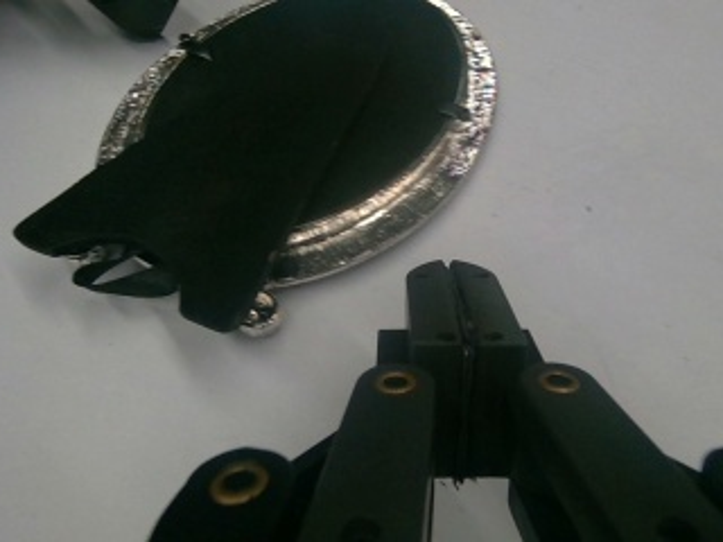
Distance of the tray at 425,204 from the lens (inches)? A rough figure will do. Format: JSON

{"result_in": 6}

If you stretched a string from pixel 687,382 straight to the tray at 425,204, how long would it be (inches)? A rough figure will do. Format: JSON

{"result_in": 3}

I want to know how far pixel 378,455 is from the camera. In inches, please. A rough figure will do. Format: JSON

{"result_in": 2}

